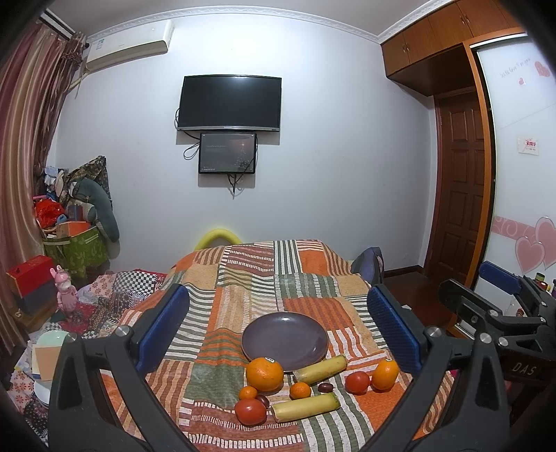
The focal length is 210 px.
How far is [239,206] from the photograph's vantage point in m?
1.524

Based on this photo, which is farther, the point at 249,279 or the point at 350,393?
the point at 249,279

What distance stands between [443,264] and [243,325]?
7.014 feet

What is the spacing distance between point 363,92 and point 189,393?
211.4 cm

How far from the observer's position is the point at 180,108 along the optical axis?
121.2 centimetres

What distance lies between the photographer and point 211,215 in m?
1.496

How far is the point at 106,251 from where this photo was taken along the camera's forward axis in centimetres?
128.0

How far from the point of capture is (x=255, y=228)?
62.42 inches

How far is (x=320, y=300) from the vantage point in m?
0.625

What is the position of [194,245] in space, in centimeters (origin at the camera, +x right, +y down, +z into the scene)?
(-63.3, 15.9, 151.3)

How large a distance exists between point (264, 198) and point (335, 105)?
37.71 inches

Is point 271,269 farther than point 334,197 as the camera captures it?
No

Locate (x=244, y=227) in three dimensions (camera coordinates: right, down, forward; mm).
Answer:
(-258, 21, 1566)

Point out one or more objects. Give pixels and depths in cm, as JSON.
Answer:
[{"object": "patchwork striped tabletop cloth", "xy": [243, 278], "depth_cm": 68.5}]

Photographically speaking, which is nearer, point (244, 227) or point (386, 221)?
point (244, 227)

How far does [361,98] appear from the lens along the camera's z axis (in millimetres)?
1521

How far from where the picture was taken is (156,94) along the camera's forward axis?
120.0 cm

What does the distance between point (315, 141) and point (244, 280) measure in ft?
4.074
